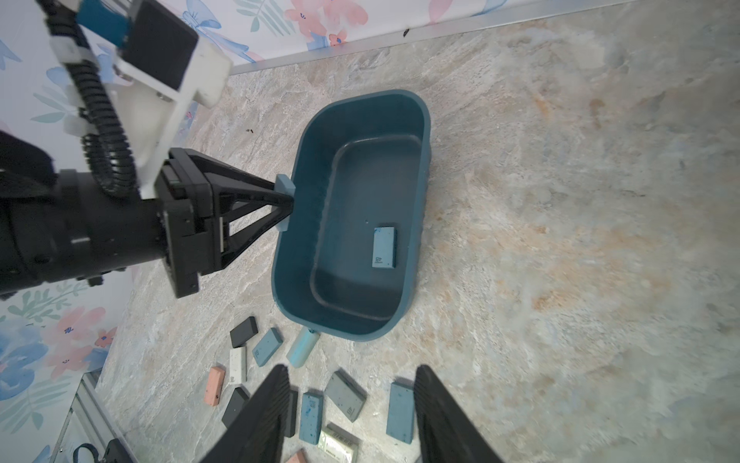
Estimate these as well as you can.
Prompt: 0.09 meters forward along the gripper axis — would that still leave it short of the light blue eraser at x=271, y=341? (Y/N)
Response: Y

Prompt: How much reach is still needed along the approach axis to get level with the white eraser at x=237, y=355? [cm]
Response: 19.5 centimeters

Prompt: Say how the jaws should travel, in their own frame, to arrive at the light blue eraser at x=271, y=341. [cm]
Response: Left by 11.2 centimeters / down by 19.1 centimeters / forward by 18.7 centimeters

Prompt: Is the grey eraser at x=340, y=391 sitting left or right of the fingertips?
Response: Left

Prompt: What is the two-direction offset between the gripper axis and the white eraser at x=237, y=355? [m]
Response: Left by 0.167 meters / down by 0.227 meters

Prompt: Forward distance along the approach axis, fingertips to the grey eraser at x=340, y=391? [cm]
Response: 12.1 centimeters

